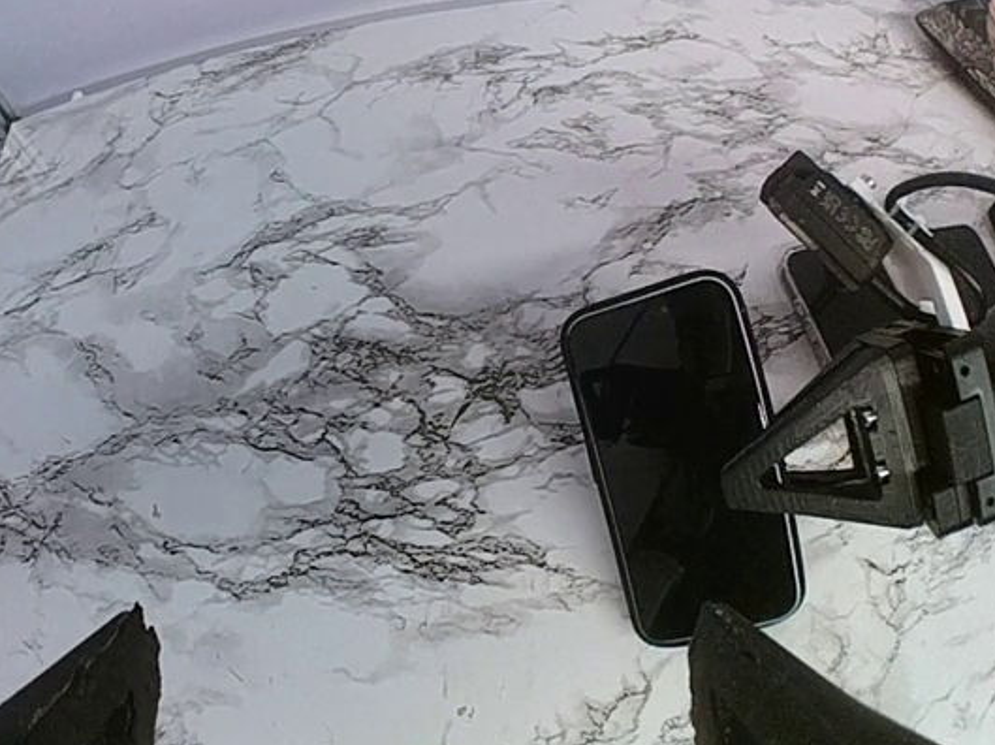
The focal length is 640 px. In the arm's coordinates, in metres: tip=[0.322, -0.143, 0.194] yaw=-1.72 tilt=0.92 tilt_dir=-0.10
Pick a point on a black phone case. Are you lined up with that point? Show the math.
Black phone case: at (657, 288)
Where the gripper would land if lowered vertically: (454, 641)
Error right in the picture ≈ 0.094 m
Error up in the picture ≈ 0.140 m
Picture right, in the arm's axes = (cos(yaw), sin(yaw)) = (cos(-1.72), sin(-1.72)) = (-0.149, -0.989)
Picture up, in the arm's axes = (-sin(yaw), cos(yaw)) = (0.989, -0.149)
Move = error right · picture right + error up · picture up = 0.094 · (-0.149, -0.989) + 0.140 · (0.989, -0.149) = (0.124, -0.114) m
Goal = tip + move = (0.322, -0.143) + (0.124, -0.114) = (0.446, -0.257) m
Distance to move = √(0.124² + (-0.114)²) = 0.168 m
Lined up (within 0.02 m)? 0.168 ≥ 0.02, so no
